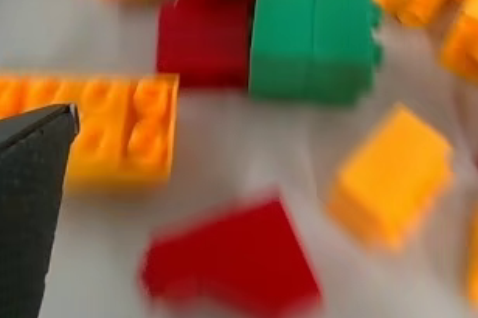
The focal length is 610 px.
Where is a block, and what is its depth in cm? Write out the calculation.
Pixel: (388, 182)
Edge pixels: (350, 234), (430, 127)
Size in pixels = sqrt((430 - 350)^2 + (234 - 127)^2) = 134 px
True size ≈ 3.7 cm
Depth = focal length * true size / size in pixels = 610 * 3.7 / 134 = 16.8 cm
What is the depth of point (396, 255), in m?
0.172
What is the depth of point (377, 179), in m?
0.161
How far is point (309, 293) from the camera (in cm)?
14.3
